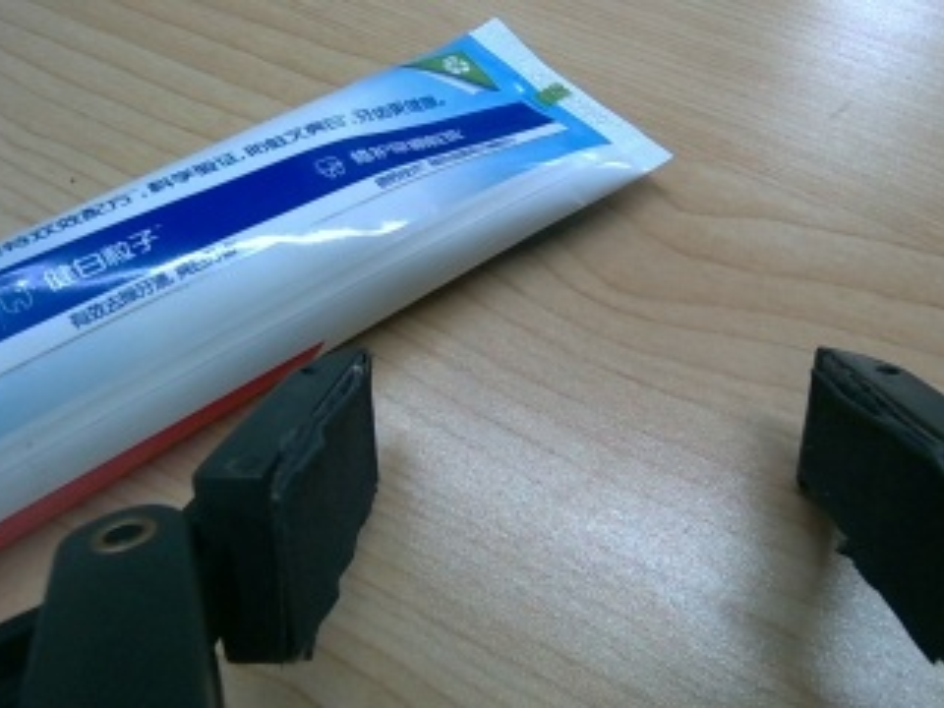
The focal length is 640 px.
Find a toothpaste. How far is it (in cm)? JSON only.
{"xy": [246, 249], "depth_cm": 9.7}
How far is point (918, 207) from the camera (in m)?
0.134
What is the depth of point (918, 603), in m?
0.069
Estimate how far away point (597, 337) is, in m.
0.119
